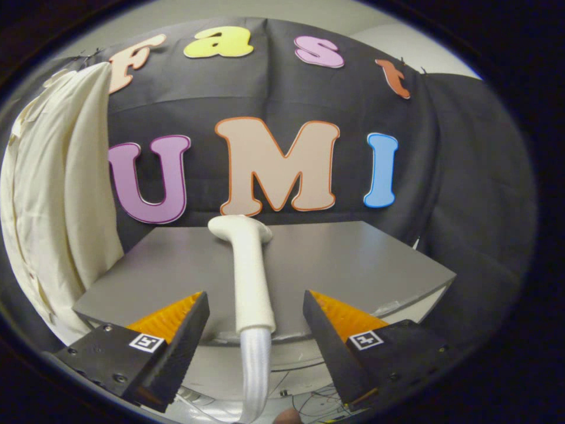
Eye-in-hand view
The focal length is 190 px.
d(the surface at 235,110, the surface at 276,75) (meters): 0.198
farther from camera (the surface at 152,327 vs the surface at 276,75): surface at 276,75
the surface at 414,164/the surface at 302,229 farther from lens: surface at 414,164
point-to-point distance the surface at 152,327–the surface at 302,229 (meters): 0.387
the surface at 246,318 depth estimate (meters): 0.133
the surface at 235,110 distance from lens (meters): 0.452
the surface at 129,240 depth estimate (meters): 0.503
